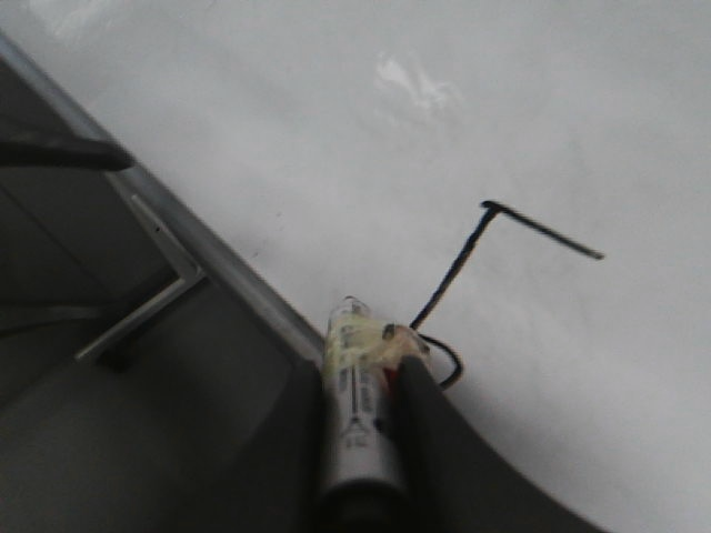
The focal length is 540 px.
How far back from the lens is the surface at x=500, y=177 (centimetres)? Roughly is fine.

About 23 centimetres

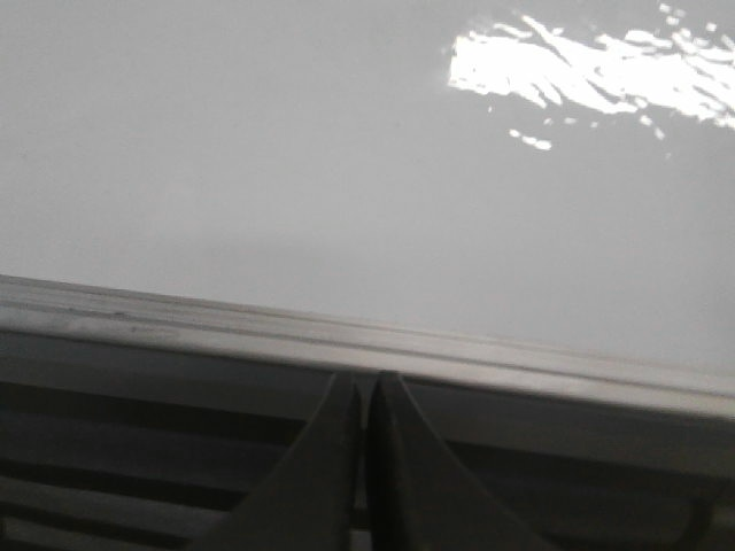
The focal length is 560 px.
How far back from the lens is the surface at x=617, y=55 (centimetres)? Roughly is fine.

About 23 centimetres

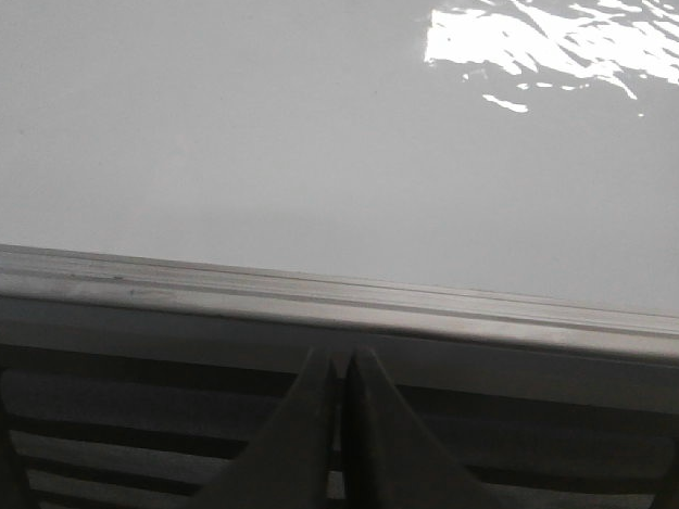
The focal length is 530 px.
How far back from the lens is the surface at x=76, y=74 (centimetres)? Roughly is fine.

About 22 centimetres

